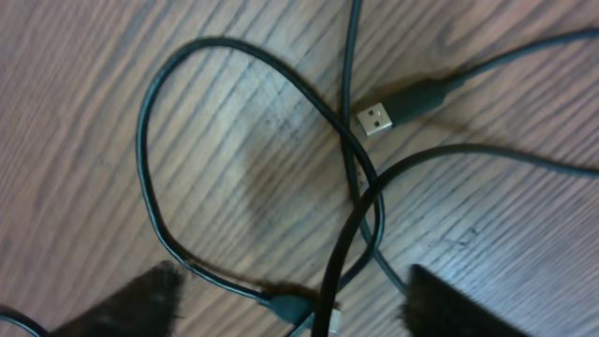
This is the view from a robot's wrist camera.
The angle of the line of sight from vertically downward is 15 deg.
